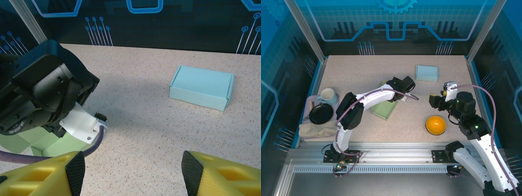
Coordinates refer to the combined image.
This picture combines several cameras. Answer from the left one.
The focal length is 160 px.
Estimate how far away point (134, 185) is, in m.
0.342
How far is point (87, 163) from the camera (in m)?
0.393
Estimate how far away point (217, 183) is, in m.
0.058
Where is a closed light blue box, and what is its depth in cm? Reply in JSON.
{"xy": [202, 87], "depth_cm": 42.7}
